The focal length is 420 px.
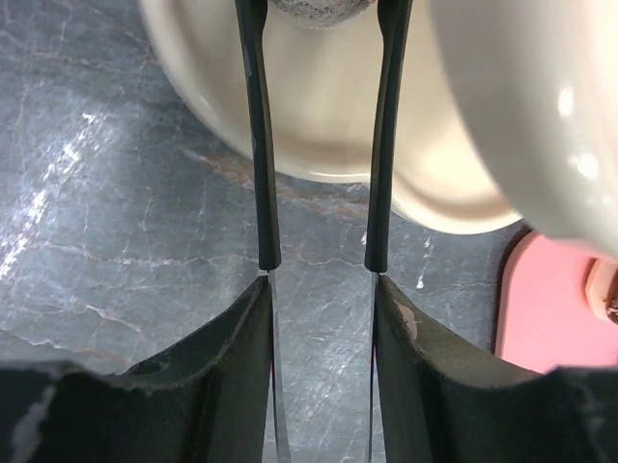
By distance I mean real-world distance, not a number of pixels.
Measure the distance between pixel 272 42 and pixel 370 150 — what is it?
0.063 m

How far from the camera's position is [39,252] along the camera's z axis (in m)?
0.170

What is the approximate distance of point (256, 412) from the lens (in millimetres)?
103

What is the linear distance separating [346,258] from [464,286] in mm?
87

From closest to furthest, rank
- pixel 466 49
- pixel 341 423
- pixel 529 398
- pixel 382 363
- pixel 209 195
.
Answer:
pixel 529 398 < pixel 466 49 < pixel 382 363 < pixel 209 195 < pixel 341 423

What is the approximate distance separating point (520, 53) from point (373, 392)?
0.233 meters

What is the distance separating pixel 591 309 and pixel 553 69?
0.317 metres

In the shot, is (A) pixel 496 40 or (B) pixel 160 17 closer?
(A) pixel 496 40

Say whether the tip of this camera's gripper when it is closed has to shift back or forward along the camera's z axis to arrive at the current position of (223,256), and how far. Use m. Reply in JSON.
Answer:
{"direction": "forward", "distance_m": 0.047}

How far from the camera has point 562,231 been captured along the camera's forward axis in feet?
0.226

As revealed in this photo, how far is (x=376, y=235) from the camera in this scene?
137 millimetres

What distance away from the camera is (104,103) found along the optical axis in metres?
0.164

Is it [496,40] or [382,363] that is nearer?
[496,40]

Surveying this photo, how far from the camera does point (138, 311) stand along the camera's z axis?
0.190m

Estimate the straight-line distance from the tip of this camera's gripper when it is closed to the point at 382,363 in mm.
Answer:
44

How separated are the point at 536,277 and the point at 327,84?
0.631 ft

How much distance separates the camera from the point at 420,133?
202 millimetres

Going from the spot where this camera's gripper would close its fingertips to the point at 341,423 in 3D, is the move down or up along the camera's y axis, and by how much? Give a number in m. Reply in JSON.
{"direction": "down", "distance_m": 0.097}

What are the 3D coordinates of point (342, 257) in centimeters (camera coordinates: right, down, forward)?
(1.8, 1.3, 21.9)

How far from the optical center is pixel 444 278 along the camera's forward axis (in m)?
0.247

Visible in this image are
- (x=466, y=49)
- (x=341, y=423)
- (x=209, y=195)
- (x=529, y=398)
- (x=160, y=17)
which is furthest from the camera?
(x=341, y=423)

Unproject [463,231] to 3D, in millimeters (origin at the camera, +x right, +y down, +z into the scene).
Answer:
(82, 0, 216)

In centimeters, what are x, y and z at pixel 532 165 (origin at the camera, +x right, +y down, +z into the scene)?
(3.4, -1.0, 6.1)

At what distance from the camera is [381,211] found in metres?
0.136

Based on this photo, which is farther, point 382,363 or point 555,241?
point 382,363

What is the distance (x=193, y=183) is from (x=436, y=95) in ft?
0.400

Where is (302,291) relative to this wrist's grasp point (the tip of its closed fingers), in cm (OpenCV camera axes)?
(-0.8, 1.2, 6.7)
